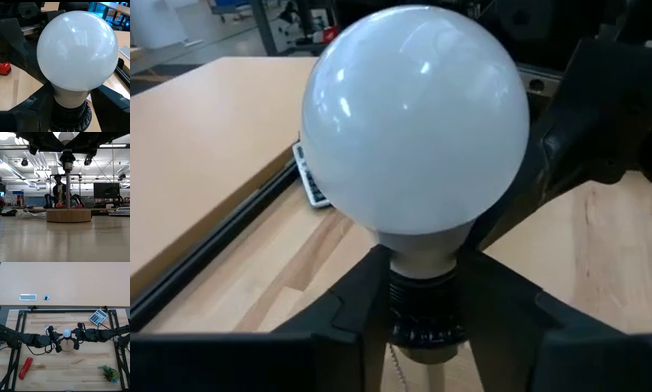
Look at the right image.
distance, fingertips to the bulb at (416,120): 51 millimeters
